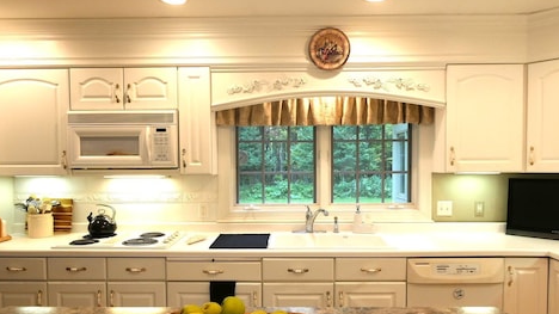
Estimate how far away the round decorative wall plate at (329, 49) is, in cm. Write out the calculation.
Edges: (329, 26), (329, 71)
True size ≈ 29.9 cm
Size in the image = 71 - 26 = 45 px
Focal length ≈ 390 px
Depth = focal length · true size / size in the image = 390 · 29.9 / 45 = 259.1 cm
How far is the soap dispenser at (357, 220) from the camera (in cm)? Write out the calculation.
Edges: (360, 204), (356, 233)
True size ≈ 21.1 cm
Size in the image = √((360 - 356)² + (233 - 204)²) = 29 px
Depth = focal length · true size / size in the image = 390 · 21.1 / 29 = 283.8 cm
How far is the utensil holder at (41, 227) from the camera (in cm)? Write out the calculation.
Edges: (26, 226), (53, 226)
True size ≈ 19.4 cm
Size in the image = 53 - 26 = 27 px
Depth = focal length · true size / size in the image = 390 · 19.4 / 27 = 280.2 cm
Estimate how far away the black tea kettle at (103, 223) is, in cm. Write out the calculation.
Edges: (102, 204), (102, 238)
True size ≈ 24.3 cm
Size in the image = 238 - 204 = 34 px
Depth = focal length · true size / size in the image = 390 · 24.3 / 34 = 278.7 cm
